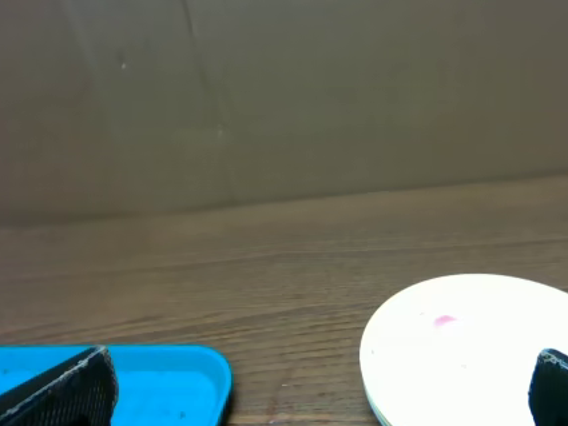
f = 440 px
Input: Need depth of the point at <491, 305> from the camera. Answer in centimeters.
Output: 33.6 centimeters
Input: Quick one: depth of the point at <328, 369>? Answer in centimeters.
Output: 33.6 centimeters
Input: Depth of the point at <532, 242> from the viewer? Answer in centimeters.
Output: 43.8 centimeters
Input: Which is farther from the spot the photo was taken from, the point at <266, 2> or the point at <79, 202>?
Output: the point at <79, 202>
